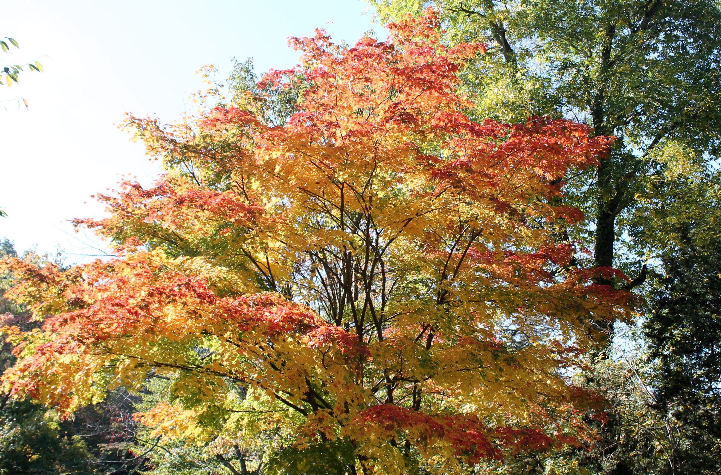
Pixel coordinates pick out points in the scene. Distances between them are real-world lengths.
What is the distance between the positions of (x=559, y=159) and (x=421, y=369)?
12.1 feet

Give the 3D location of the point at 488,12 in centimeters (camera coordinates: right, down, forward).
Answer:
(334, -587, 1119)

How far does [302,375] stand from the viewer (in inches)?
207

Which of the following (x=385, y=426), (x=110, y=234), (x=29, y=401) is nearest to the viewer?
(x=385, y=426)

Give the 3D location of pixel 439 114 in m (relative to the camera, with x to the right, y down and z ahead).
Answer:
(1.24, -1.93, 6.74)

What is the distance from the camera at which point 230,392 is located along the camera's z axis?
8.81 m

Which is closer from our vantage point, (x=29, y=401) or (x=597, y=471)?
(x=597, y=471)

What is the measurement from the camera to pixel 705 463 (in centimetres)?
655

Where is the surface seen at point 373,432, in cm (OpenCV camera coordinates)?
(14, 211, 464)

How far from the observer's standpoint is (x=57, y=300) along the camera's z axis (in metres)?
7.18

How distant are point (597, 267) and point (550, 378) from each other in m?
3.16

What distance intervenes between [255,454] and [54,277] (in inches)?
321

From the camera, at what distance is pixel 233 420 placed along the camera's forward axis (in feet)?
24.5

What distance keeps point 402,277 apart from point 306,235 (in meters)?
2.13

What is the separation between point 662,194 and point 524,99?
11.3ft

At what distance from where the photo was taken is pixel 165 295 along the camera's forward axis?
4.57 metres

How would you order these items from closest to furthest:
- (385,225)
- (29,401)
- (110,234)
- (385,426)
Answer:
(385,426) → (385,225) → (110,234) → (29,401)

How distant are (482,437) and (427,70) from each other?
5.38 m

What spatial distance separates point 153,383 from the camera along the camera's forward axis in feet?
50.4

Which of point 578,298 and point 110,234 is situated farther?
point 110,234

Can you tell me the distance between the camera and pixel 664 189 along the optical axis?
345 inches

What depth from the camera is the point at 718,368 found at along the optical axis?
669 cm

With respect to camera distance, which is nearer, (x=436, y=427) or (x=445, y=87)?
(x=436, y=427)
